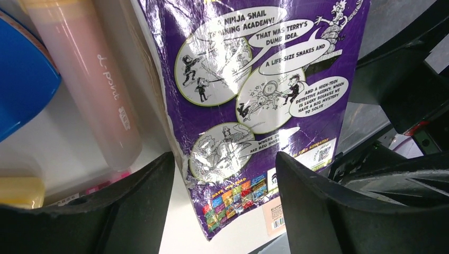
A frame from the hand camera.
gripper needs to avoid the yellow highlighter at 22,190 — move left or right?
(A) right
(B) left
Answer:
(A) right
Find the yellow highlighter at 22,190 in the image. Is the purple book at 256,57 to the right or left of it?
(A) right
(B) left
Answer:
(A) right
With respect to the picture, does the purple book at 256,57 head down or up to reach the yellow highlighter at 22,190?
(A) down
(B) up
Answer:
(A) down
